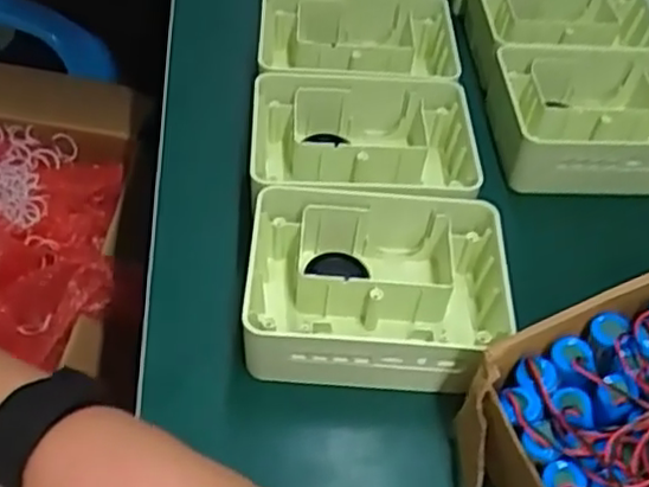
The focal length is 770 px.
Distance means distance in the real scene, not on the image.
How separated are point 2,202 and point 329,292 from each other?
0.673 meters

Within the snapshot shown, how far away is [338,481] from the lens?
381mm

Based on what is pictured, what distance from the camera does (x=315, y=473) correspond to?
387mm

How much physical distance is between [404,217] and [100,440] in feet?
0.793

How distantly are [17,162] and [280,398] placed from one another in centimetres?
72.0

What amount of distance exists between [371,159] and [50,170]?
66.7 centimetres

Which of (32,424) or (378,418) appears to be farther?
(378,418)

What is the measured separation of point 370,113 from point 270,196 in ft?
0.402

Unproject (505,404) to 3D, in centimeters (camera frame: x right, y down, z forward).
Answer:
(8.2, 7.3, 35.2)

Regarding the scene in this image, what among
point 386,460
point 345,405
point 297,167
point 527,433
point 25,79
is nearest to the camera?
point 527,433

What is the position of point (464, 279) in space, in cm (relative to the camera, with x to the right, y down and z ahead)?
(8.6, 2.2, 47.5)

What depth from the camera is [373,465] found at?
39.4 cm

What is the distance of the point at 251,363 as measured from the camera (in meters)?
0.410

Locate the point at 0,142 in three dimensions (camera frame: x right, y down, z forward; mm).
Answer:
(-439, -137, 1047)

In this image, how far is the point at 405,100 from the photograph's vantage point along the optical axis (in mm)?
528

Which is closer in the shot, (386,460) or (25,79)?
(386,460)

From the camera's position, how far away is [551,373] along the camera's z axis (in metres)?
0.362

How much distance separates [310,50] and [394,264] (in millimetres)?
188

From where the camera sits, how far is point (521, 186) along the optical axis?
0.525 meters

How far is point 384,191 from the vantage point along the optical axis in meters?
0.454

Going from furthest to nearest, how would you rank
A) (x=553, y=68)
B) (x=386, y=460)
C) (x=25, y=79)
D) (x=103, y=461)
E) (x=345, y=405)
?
(x=25, y=79) > (x=553, y=68) > (x=345, y=405) > (x=386, y=460) > (x=103, y=461)

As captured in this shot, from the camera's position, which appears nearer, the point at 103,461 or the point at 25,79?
the point at 103,461

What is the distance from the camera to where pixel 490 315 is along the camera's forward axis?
433 mm
